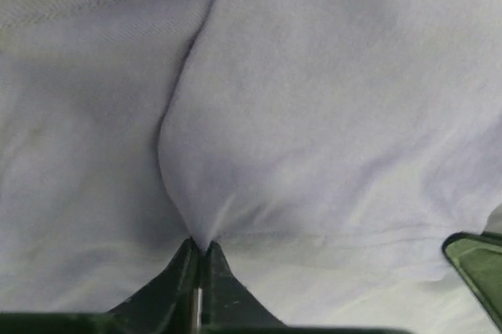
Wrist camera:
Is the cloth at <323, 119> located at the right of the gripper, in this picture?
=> Yes.
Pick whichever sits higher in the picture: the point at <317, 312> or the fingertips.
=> The fingertips.
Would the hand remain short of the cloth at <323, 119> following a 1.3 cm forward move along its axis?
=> Yes.
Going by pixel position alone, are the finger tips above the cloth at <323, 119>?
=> No.
